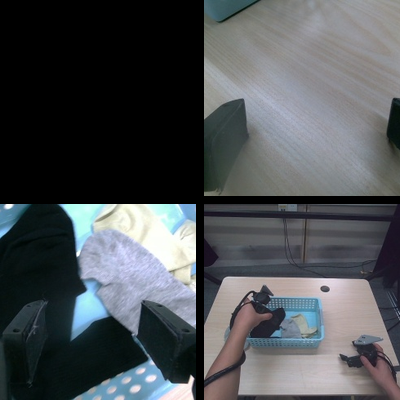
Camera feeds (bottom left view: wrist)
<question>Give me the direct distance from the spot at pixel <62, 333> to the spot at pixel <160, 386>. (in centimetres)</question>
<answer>10.2 cm</answer>
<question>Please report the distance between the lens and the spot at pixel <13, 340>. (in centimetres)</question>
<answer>6.4 cm</answer>
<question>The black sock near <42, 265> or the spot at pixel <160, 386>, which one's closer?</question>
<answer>the spot at pixel <160, 386></answer>
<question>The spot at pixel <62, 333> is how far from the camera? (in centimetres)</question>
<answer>18.7 cm</answer>
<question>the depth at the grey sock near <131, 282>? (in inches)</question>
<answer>7.7 in</answer>
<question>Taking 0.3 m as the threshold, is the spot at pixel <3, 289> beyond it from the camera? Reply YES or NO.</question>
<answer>NO</answer>
